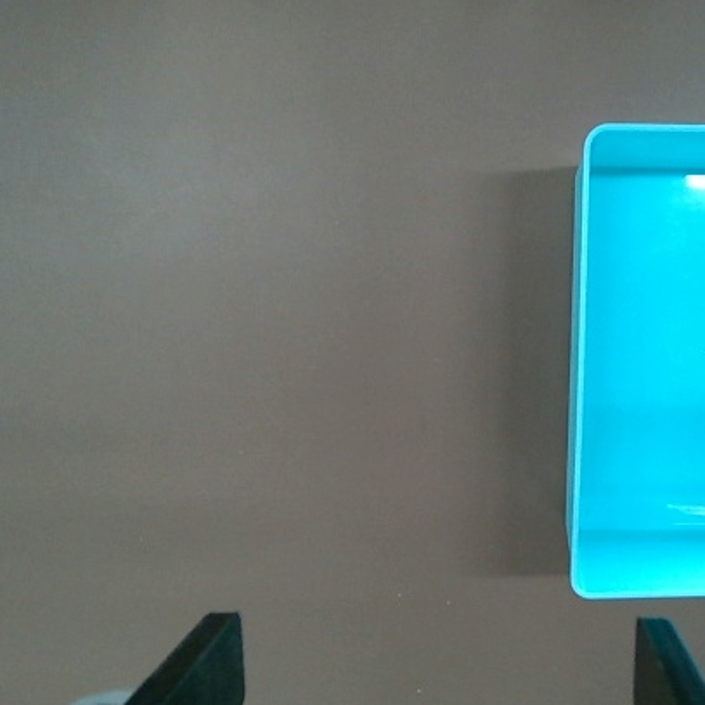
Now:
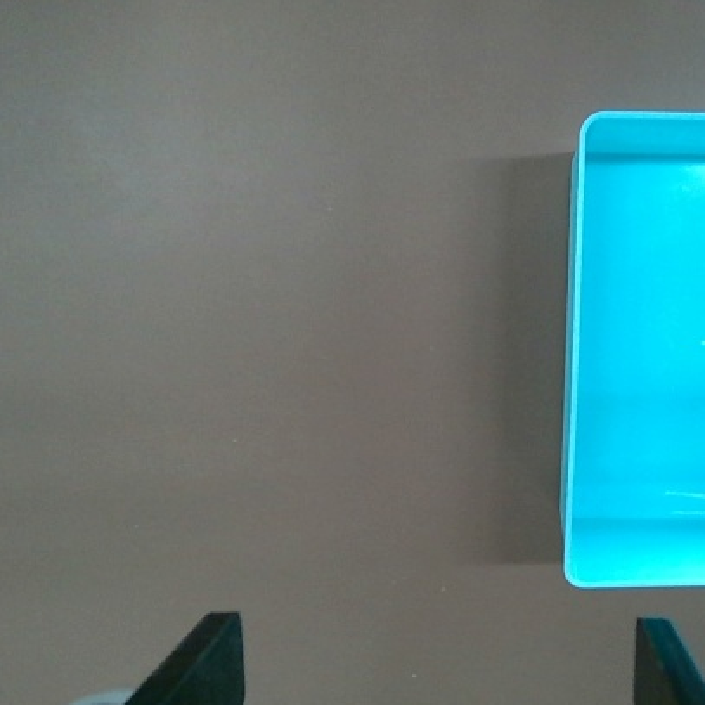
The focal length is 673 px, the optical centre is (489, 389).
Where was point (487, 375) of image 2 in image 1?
[492, 387]
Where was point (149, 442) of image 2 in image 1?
[156, 454]
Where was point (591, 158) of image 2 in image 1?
[595, 171]
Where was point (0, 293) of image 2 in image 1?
[10, 306]
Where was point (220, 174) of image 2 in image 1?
[229, 188]
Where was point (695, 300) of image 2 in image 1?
[699, 312]
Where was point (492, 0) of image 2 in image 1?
[497, 19]
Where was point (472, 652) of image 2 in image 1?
[477, 666]
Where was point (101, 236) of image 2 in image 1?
[110, 250]
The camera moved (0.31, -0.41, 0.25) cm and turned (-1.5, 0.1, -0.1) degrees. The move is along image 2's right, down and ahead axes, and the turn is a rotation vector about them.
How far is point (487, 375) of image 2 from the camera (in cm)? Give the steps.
Match in image 1: (492, 387)
Lens distortion: small
Corrected for the turn = (492, 387) rotated by (1.5, -0.1, 0.1) degrees = (491, 369)
Disparity in y = 369 - 375 = -6 px, too small to triangulate
Depth by eye ≈ 54.4 cm
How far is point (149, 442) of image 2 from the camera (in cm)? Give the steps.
Match in image 1: (156, 454)
Lens distortion: small
Corrected for the turn = (156, 454) rotated by (1.5, -0.1, 0.1) degrees = (155, 436)
Disparity in x = 155 - 149 = 6 px, too small to triangulate
Depth by eye ≈ 55.0 cm
